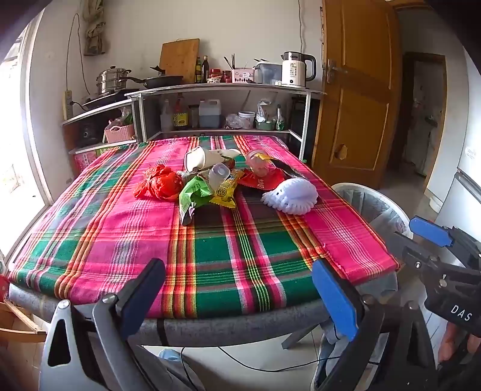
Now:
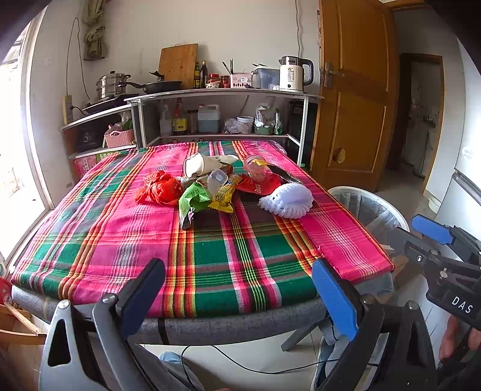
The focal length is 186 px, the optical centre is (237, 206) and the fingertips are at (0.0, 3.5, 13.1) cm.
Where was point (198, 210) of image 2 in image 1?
[199, 205]
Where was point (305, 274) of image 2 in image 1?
[310, 273]
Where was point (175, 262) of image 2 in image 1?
[175, 259]
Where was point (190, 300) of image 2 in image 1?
[191, 300]
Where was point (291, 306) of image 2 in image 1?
[296, 306]
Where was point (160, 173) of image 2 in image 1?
[160, 167]
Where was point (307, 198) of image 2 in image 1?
[311, 194]
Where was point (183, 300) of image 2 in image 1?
[184, 300]
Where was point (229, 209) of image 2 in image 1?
[231, 204]
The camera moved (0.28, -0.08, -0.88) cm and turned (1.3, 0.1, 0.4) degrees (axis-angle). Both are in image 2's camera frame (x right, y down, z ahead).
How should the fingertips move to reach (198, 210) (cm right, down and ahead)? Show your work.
Same point in image 1: (199, 205)
Lens distortion: small
With the camera's turn undone = (199, 205) rotated by (-1.3, -0.1, -0.4) degrees = (199, 209)
Shift in x = 199 − 198 = 1 px, too small to triangulate
Depth by eye ≈ 21.7 cm
Right of the camera = (x − centre x) × depth ÷ focal length = (198 − 237) × 21.7 ÷ 186 = -4.5 cm
Down from the camera = (y − centre y) × depth ÷ focal length = (210 − 206) × 21.7 ÷ 186 = 0.5 cm
Offset = (right, down, depth) − fingertips = (-4.5, 0.5, 21.7) − (0.0, 3.5, 13.1) = (-4.5, -3.0, 8.6) cm
If I closed now, would that point be between the fingertips? no
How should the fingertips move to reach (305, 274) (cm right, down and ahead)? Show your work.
Same point in image 1: (310, 273)
Lens distortion: too large to triangulate
Depth by eye ≈ 17.4 cm
Right of the camera ≈ 7.0 cm
Down from the camera ≈ 7.0 cm
Offset = (right, down, depth) − fingertips = (7.0, 7.0, 17.4) − (0.0, 3.5, 13.1) = (7.0, 3.5, 4.3) cm
If I closed now, would that point be between the fingertips? no
